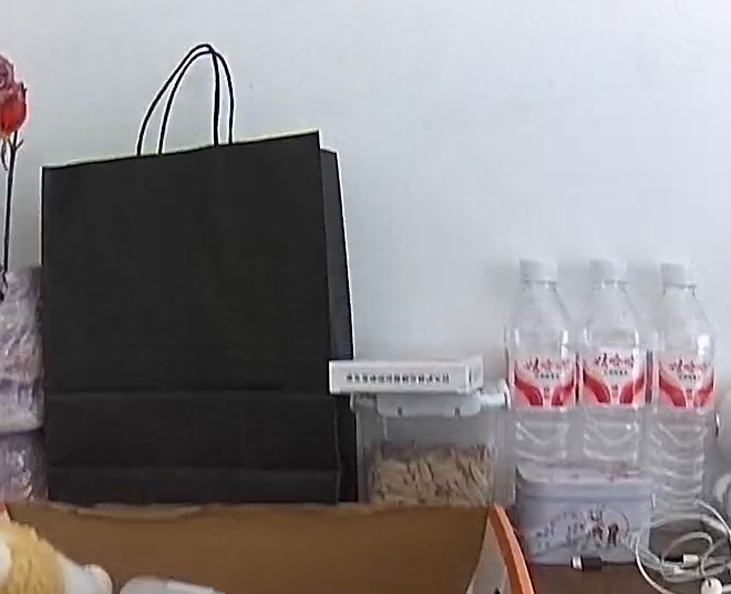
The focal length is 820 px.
Could you figure out which of the point at 340,8 and the point at 301,376 is farther away? -> The point at 340,8
Depth of the point at 329,361 from the viewer? Roughly is fine. -> Approx. 0.64 metres
Camera distance of the point at 430,411? Roughly is fine. -> Approx. 0.61 metres
What distance separates the point at 400,456 from the camera? Roughly is fine. -> Approx. 0.63 metres
